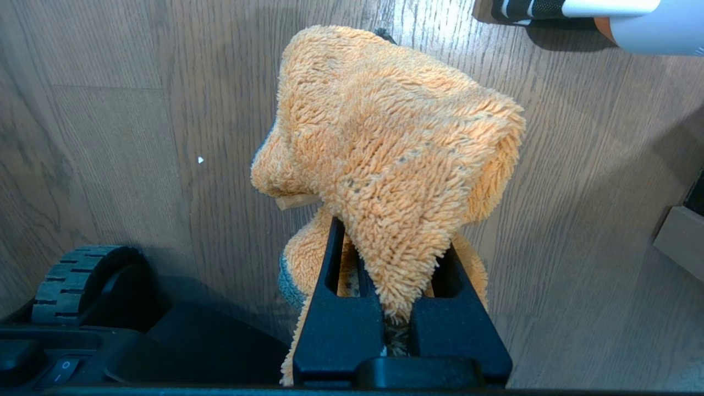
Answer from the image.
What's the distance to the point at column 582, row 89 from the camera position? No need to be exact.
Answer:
38 cm
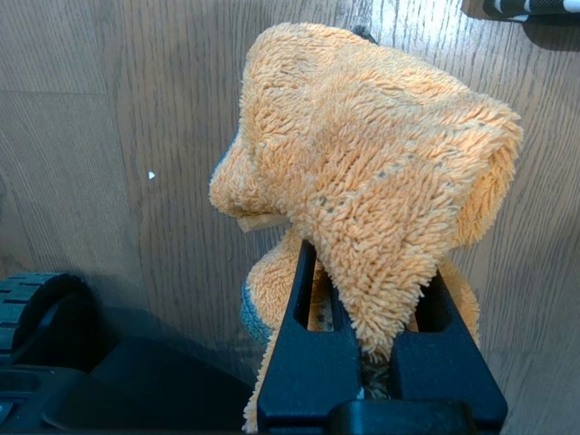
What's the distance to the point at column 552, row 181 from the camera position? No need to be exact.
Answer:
39 cm
